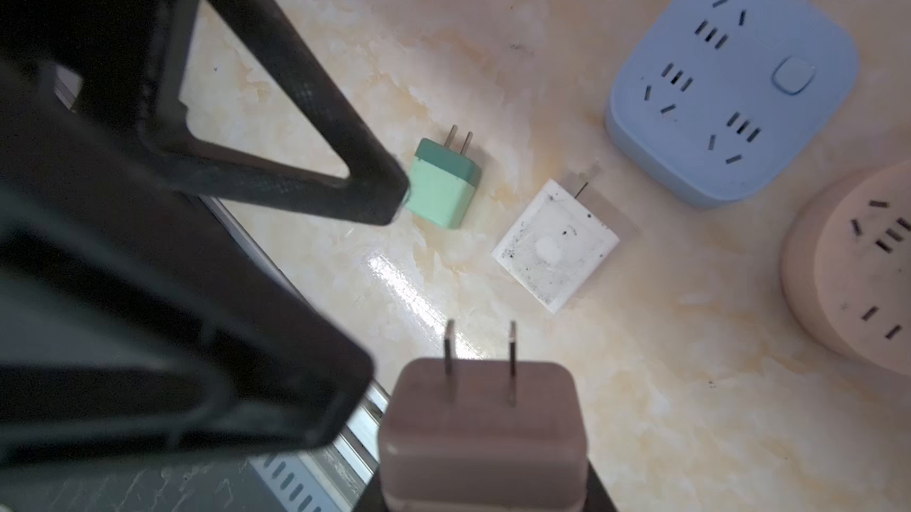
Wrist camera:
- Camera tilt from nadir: 17 degrees
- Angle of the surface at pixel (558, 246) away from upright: 89 degrees
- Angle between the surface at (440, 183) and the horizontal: 3 degrees
